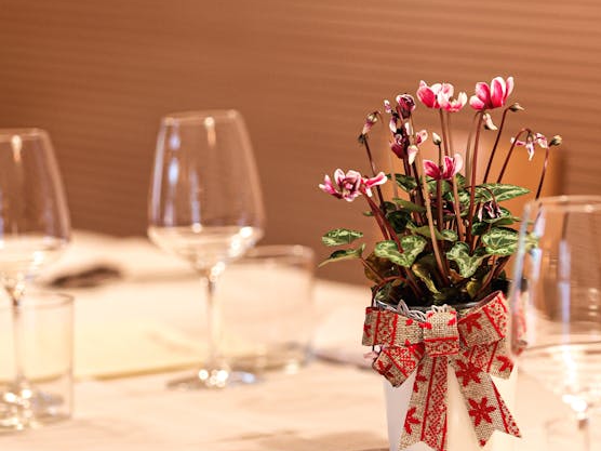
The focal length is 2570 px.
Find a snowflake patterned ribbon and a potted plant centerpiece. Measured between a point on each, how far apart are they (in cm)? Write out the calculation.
Snowflake patterned ribbon: pixel (433, 361), depth ≈ 166.3 cm
Potted plant centerpiece: pixel (440, 269), depth ≈ 168.2 cm
Offset across the image ≈ 6.0 cm
Depth offset = 168.2 - 166.3 = 1.9 cm
Distance = √(offset across the image² + depth offset²) = √(6.0² + 1.9²) = 6.3 cm
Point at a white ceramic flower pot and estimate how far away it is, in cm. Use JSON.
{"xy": [456, 430], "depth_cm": 166.0}
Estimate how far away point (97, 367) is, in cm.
211.2
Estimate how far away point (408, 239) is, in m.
1.672
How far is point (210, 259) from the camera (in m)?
2.035
